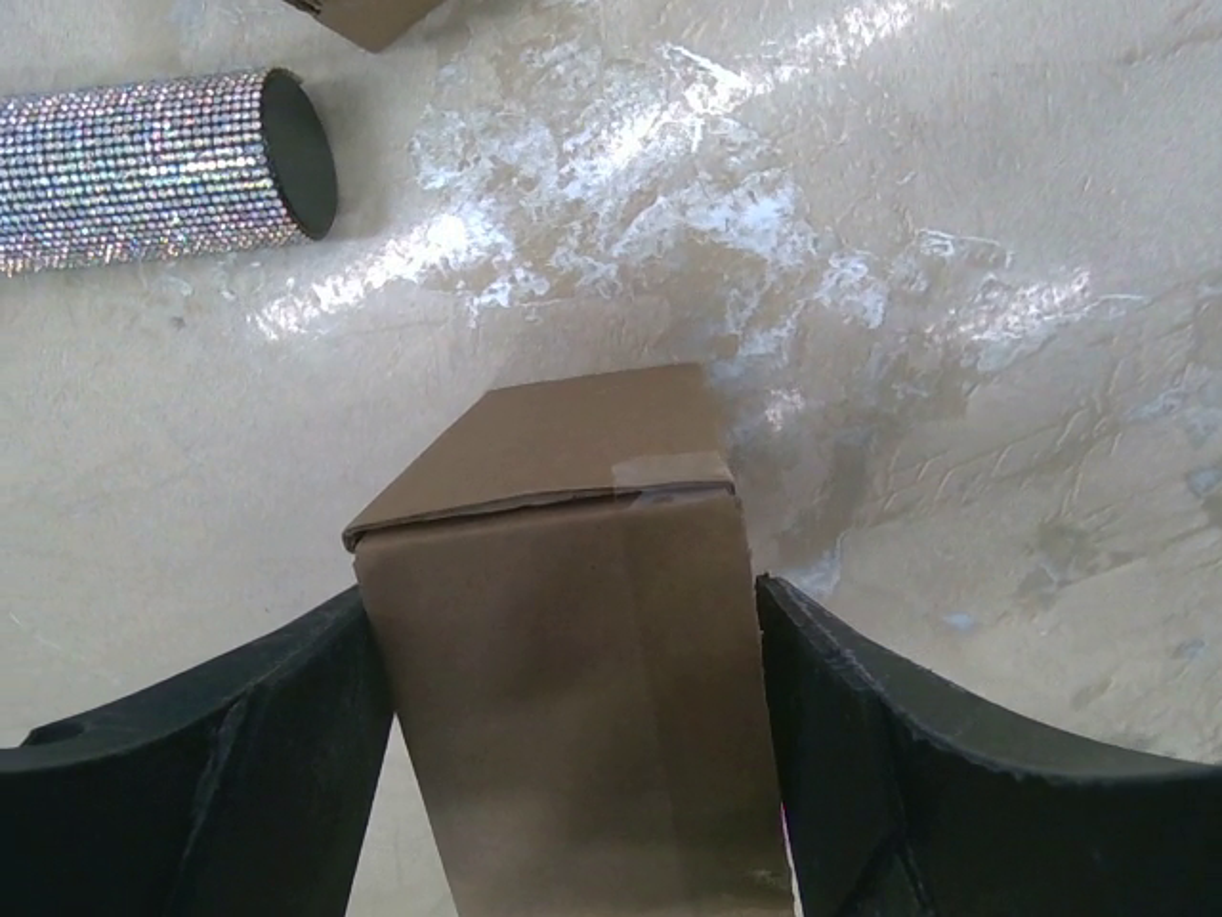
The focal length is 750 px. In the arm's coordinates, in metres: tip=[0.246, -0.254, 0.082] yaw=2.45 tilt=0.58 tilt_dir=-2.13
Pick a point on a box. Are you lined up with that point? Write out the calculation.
Box: at (554, 568)
Where the gripper would land: (582, 587)
Error right in the image ≈ 0.000 m
Error up in the image ≈ 0.018 m
Image right, in the arm's axes = (cos(yaw), sin(yaw)) = (cos(2.45), sin(2.45)) = (-0.770, 0.638)
Image up, in the arm's axes = (-sin(yaw), cos(yaw)) = (-0.638, -0.770)
Move = error right × image right + error up × image up = 0.000 × (-0.770, 0.638) + 0.018 × (-0.638, -0.770) = (-0.011, -0.014) m
New position = tip + move = (0.246, -0.254) + (-0.011, -0.014) = (0.235, -0.268) m
Length of the move = √((-0.011)² + (-0.014)²) = 0.018 m
Lined up (within 0.02 m)? 0.018 < 0.02, so yes
